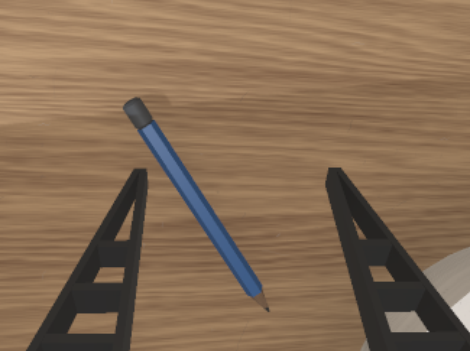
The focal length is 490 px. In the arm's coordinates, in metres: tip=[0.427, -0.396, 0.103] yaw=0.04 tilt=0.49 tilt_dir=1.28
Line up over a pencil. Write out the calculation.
Pencil: at (194, 198)
Going straight down, the gripper lands at: (202, 133)
Error right in the image ≈ -0.004 m
Error up in the image ≈ -0.023 m
Image right, in the arm's axes = (cos(yaw), sin(yaw)) = (cos(0.04), sin(0.04)) = (0.999, 0.040)
Image up, in the arm's axes = (-sin(yaw), cos(yaw)) = (-0.040, 0.999)
Move = error right × image right + error up × image up = -0.004 × (0.999, 0.040) + (-0.023) × (-0.040, 0.999) = (-0.003, -0.023) m
Target = tip + move = (0.427, -0.396) + (-0.003, -0.023) = (0.424, -0.419) m
Length of the move = √((-0.003)² + (-0.023)²) = 0.023 m
Already lined up (within 0.02 m)? 0.023 ≥ 0.02, so no
